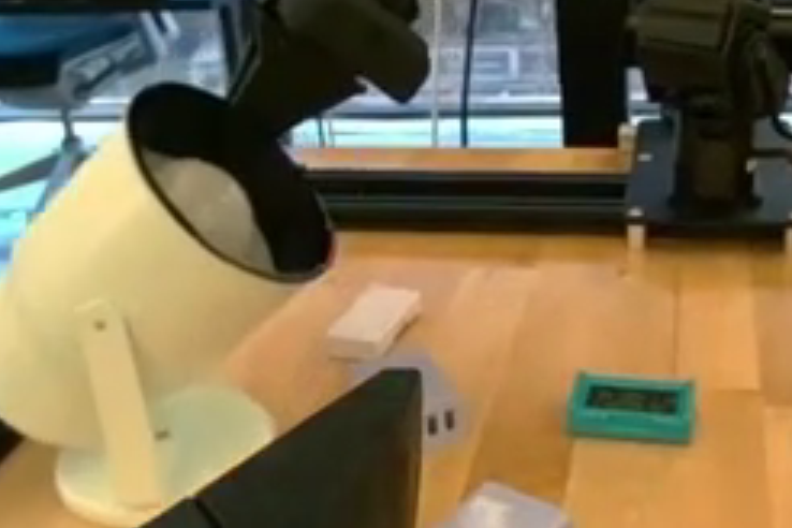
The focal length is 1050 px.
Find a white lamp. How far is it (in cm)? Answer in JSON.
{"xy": [175, 243], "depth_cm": 40.8}
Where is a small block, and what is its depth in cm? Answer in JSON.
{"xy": [384, 310], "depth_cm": 63.5}
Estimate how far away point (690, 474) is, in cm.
49.4
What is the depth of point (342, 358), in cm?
60.8
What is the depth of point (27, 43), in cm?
254.6
